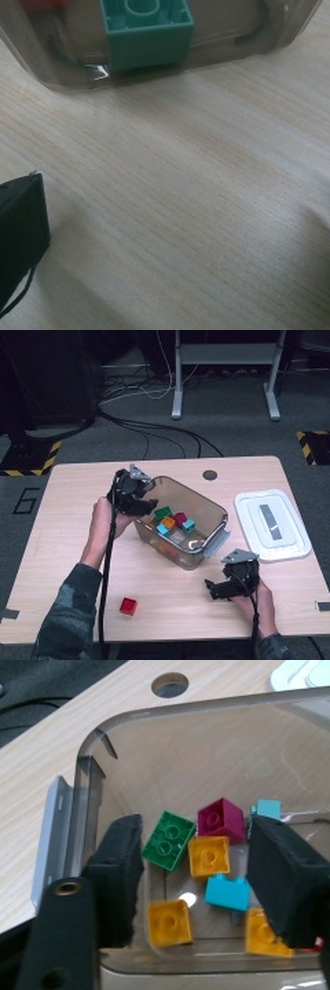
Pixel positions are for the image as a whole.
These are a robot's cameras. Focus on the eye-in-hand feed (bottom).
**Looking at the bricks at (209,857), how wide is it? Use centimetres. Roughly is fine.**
3 cm

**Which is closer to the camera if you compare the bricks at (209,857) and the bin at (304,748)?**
the bin

